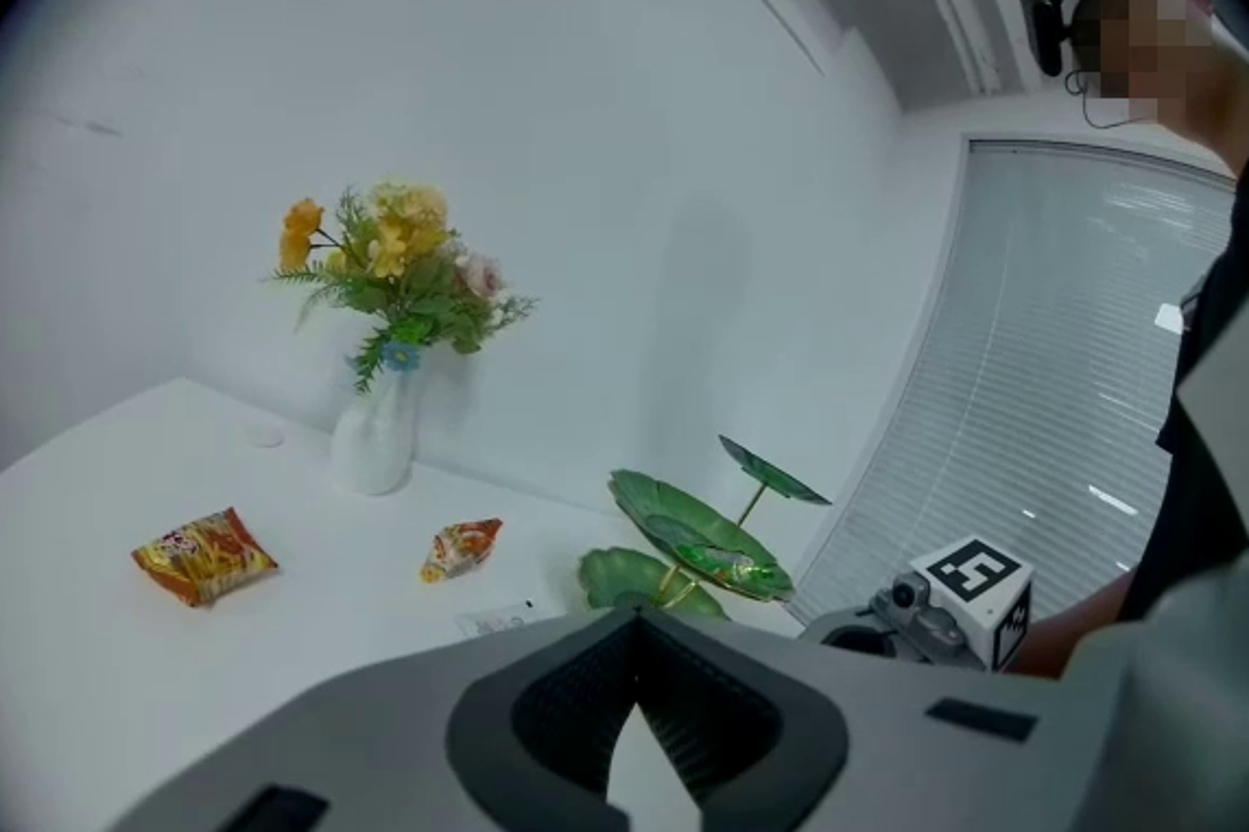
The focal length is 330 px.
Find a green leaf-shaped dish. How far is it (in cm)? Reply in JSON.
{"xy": [726, 560], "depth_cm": 25.8}
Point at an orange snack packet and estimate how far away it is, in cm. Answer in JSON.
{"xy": [464, 547], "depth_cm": 31.2}
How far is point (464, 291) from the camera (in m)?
0.314
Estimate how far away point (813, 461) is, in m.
0.730
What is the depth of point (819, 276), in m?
0.601
